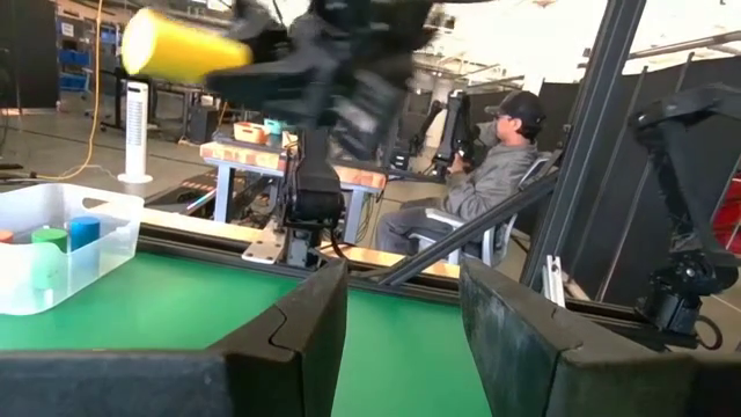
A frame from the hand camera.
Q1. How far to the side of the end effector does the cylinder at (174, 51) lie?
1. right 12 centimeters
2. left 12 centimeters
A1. 2

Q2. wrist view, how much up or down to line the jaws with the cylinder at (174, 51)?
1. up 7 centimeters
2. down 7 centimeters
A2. 1

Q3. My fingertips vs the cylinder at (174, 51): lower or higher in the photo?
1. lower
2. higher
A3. 1

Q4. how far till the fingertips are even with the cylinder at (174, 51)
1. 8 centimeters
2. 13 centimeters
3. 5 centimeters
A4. 2

